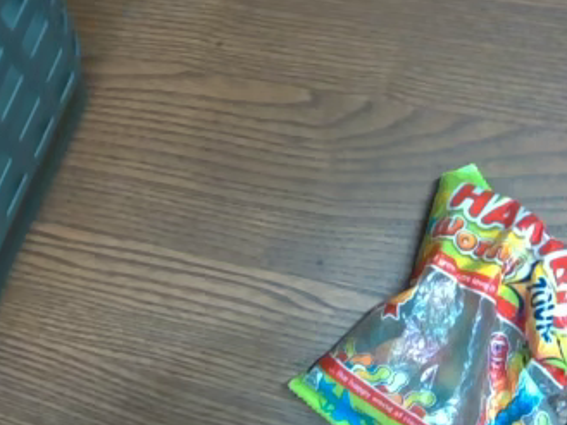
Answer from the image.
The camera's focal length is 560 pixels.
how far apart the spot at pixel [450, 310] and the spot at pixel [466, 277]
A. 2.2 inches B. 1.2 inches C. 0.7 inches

C

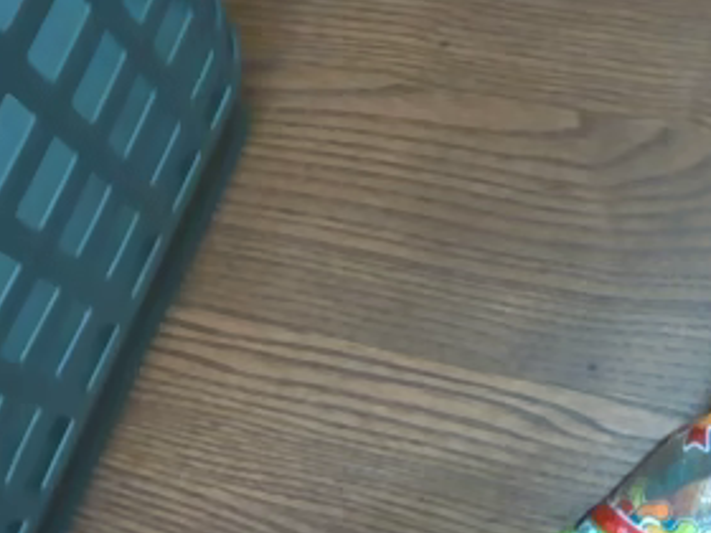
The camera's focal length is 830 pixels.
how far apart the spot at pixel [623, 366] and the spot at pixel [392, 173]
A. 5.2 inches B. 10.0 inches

A

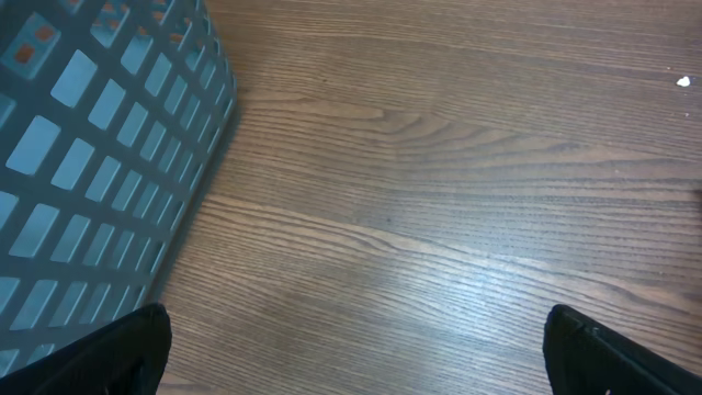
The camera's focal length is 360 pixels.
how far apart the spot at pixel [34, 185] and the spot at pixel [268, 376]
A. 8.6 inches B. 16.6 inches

A

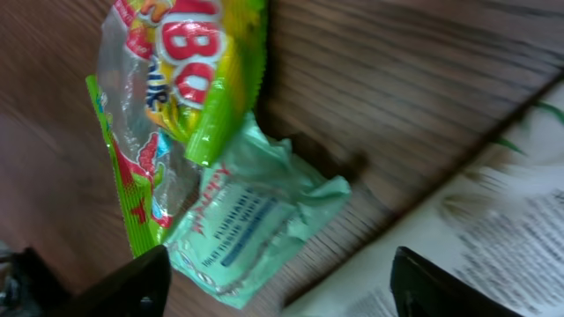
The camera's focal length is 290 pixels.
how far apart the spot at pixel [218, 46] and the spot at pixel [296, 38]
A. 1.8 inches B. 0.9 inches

A

